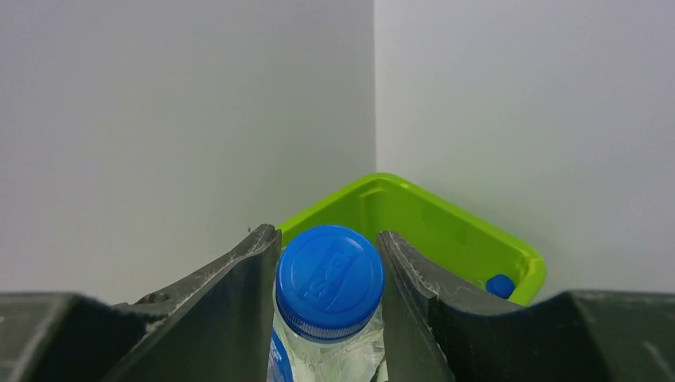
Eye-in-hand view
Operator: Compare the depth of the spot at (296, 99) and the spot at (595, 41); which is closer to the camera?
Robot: spot at (595, 41)
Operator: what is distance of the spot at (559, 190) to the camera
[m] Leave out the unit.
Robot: 0.441
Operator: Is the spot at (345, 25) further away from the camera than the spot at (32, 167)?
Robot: Yep
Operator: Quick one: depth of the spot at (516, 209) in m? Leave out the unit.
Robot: 0.505
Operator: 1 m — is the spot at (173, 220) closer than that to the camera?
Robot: Yep
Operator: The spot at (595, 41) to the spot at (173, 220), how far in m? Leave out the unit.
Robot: 0.623
